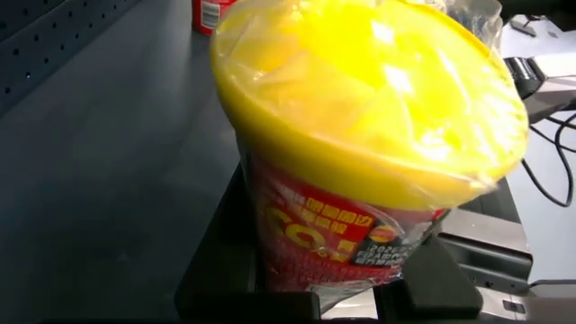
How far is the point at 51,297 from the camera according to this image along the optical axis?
19.1 cm

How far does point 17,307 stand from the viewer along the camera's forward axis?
0.185 m

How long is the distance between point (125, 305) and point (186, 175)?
0.359ft

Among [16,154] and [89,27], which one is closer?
[16,154]

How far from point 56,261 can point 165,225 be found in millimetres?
73

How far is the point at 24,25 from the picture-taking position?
271 millimetres

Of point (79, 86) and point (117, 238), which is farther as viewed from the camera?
point (79, 86)

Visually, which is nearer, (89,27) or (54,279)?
(54,279)

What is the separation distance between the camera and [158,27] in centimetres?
38.2

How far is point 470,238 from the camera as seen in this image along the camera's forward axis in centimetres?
40.9

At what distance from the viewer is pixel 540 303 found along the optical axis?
382 mm

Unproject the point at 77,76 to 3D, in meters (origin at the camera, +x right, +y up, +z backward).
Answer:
(-0.220, 0.098, -0.307)

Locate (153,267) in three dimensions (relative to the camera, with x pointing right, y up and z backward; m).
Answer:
(-0.097, -0.072, -0.214)

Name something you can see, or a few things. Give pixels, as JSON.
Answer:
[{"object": "can", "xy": [361, 135]}]

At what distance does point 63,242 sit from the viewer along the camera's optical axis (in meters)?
0.211

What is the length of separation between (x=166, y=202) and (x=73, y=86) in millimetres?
169

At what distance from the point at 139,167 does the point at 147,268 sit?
9.0 cm

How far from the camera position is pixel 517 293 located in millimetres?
402
